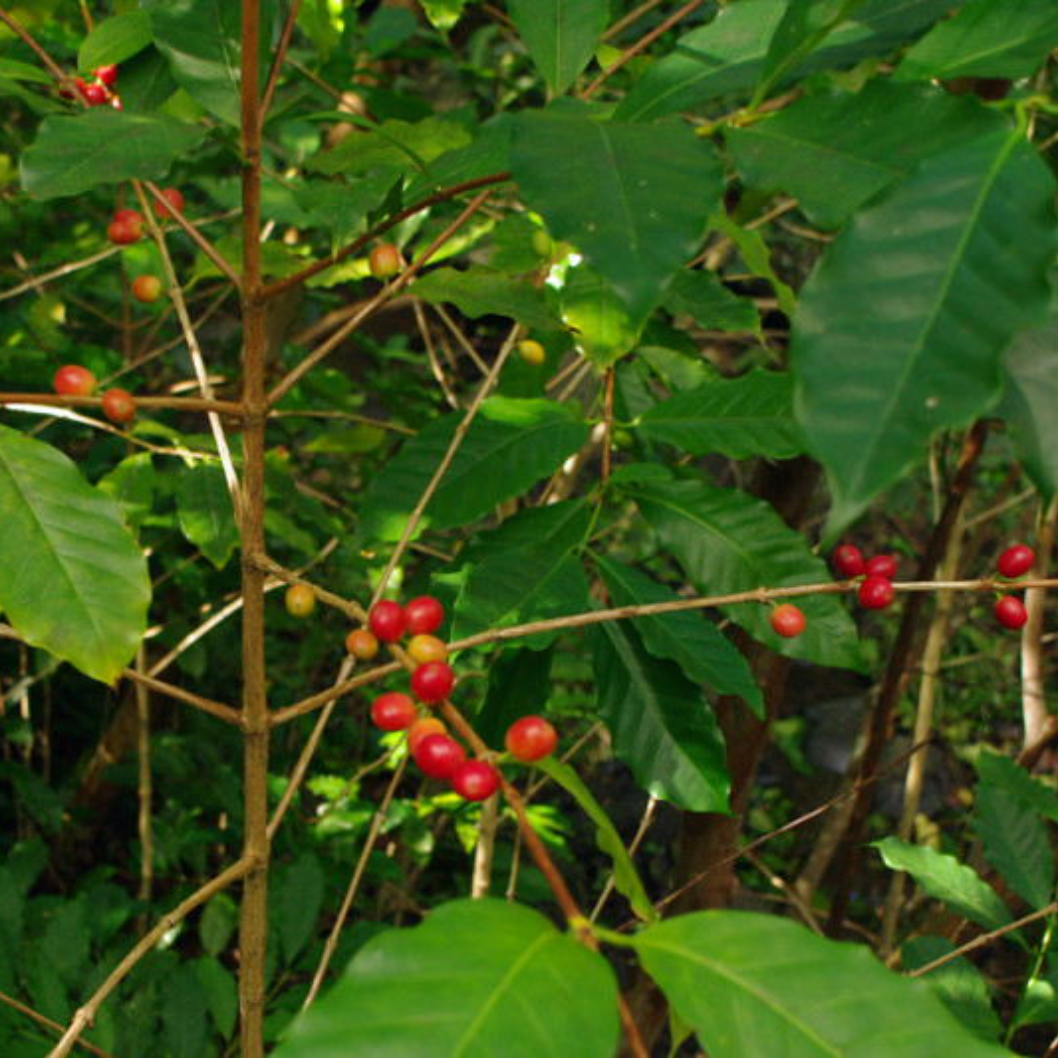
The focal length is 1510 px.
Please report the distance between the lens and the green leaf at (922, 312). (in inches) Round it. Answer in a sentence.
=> The estimated depth of the green leaf at (922, 312) from the camera is 16 inches.
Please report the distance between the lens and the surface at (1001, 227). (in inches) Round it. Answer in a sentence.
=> The estimated depth of the surface at (1001, 227) from the camera is 17 inches.
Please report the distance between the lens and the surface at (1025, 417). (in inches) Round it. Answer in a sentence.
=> The estimated depth of the surface at (1025, 417) from the camera is 19 inches.
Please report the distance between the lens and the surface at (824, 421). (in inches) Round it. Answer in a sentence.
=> The estimated depth of the surface at (824, 421) from the camera is 16 inches.
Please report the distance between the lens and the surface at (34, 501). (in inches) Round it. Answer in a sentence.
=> The estimated depth of the surface at (34, 501) from the camera is 23 inches.
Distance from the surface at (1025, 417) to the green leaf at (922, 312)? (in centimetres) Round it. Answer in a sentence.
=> The real-world distance between the green leaf at (922, 312) and the surface at (1025, 417) is approximately 8 centimetres.
